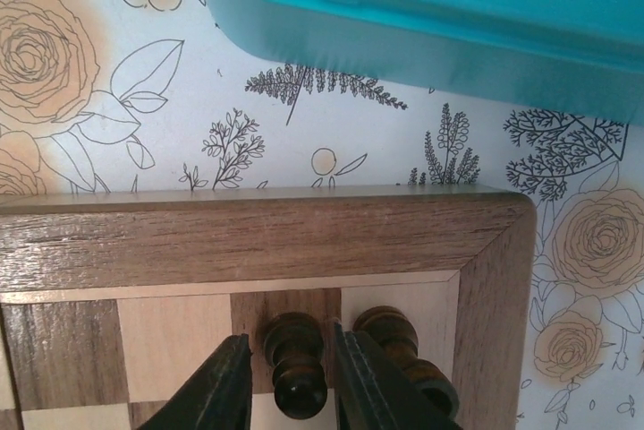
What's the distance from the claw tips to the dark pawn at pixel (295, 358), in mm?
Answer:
6 millimeters.
